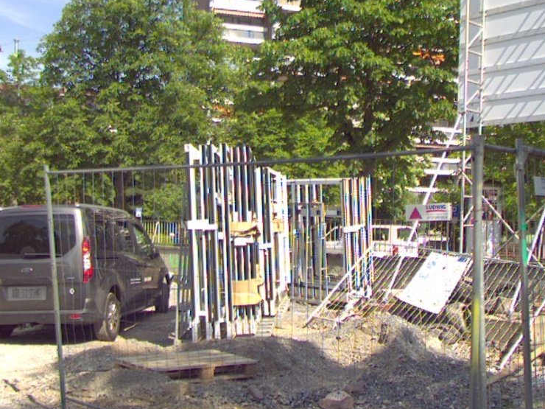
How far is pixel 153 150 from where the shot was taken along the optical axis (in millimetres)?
26586

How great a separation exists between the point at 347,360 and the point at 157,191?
4166 millimetres

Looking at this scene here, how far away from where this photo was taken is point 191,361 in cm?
689

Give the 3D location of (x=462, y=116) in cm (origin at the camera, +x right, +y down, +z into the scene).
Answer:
(353, -157, 1402)

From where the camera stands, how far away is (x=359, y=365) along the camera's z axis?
7.99m

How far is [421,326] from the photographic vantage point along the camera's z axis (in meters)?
10.5

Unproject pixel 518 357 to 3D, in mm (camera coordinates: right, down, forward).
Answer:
(3149, 1896, 9543)

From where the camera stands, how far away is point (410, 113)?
2019cm

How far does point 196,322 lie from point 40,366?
73.9 inches

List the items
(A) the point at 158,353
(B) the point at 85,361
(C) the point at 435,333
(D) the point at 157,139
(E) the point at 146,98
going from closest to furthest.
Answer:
(B) the point at 85,361, (A) the point at 158,353, (C) the point at 435,333, (D) the point at 157,139, (E) the point at 146,98

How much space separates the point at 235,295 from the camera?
361 inches

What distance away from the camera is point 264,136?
44.6 metres

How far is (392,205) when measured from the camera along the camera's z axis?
5723cm

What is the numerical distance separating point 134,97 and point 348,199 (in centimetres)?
1652

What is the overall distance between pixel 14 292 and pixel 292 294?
23.3 feet

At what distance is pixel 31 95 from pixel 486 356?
33.5 meters

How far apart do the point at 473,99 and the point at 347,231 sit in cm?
327

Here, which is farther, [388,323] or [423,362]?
[388,323]

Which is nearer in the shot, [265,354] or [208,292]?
[265,354]

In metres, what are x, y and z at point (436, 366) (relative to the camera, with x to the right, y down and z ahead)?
(1.77, 1.70, 7.99)

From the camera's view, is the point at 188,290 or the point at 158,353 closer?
the point at 158,353

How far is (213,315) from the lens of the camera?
865 centimetres

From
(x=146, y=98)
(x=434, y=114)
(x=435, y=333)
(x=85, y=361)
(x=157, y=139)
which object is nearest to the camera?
(x=85, y=361)
